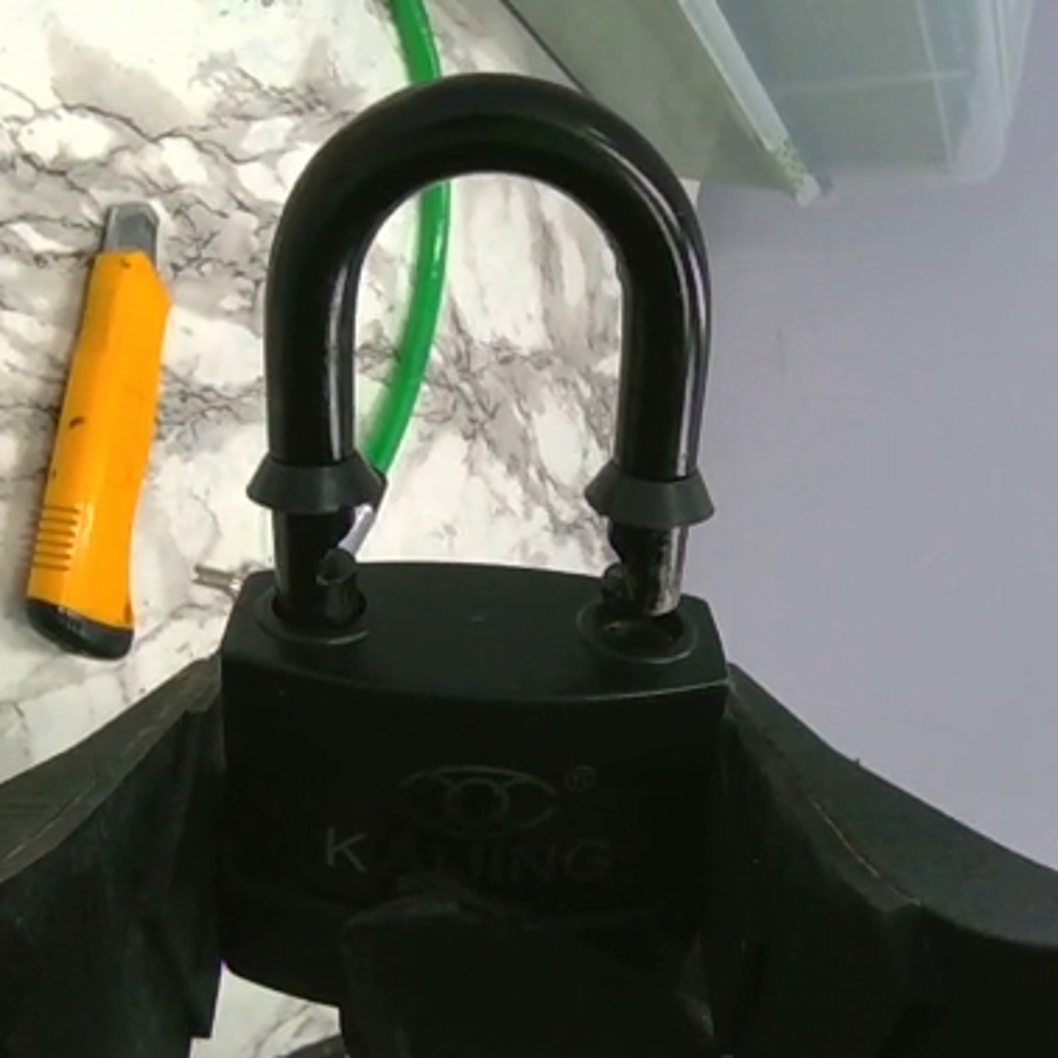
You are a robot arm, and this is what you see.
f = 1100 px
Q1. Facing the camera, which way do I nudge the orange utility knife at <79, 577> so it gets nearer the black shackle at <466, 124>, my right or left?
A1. Left.

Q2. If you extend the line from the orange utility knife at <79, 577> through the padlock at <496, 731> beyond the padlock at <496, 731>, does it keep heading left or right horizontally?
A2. Right.

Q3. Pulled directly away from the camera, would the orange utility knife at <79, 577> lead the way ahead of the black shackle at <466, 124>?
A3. Yes.

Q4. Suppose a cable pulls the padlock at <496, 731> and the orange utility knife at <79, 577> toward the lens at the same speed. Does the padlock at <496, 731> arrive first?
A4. Yes.

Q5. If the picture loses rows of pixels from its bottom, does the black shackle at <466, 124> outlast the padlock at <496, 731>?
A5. Yes.

